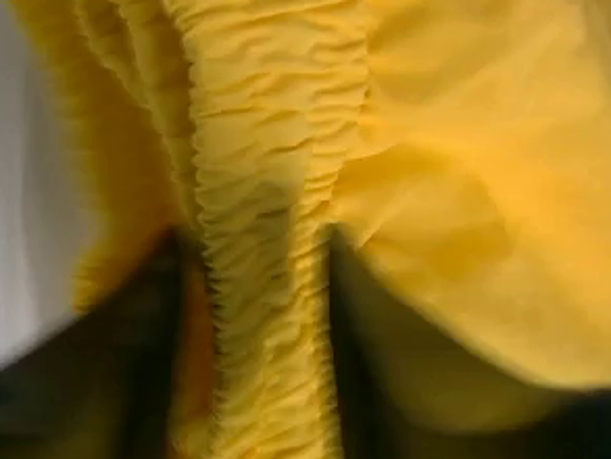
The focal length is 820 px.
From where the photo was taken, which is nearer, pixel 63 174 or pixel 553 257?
pixel 63 174

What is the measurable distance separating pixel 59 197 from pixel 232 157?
3.12 inches

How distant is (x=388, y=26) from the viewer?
21.6cm

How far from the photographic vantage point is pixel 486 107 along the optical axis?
243 millimetres

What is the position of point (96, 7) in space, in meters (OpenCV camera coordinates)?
(-0.037, -0.038, 0.137)

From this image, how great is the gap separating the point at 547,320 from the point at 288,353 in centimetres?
17.8

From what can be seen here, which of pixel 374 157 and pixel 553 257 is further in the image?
pixel 553 257

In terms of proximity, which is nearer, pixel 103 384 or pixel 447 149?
pixel 103 384

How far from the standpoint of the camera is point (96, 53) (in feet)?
0.467

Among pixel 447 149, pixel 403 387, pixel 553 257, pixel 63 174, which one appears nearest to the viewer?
pixel 403 387

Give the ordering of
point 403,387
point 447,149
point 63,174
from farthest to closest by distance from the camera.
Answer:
point 447,149, point 63,174, point 403,387

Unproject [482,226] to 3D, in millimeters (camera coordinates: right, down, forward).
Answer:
(52, -1, 251)

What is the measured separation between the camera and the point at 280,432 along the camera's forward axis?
13.3cm

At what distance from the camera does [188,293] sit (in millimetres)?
121

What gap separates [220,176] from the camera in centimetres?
12.1

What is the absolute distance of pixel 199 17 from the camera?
122 mm

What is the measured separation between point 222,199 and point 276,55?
2.4 centimetres

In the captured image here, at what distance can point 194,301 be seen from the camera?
0.398 ft

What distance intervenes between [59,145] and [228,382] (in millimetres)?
83

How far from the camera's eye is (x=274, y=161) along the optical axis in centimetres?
12.4

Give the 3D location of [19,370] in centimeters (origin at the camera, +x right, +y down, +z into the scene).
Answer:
(-3.0, 1.4, 8.5)

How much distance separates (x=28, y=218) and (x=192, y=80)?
0.078m
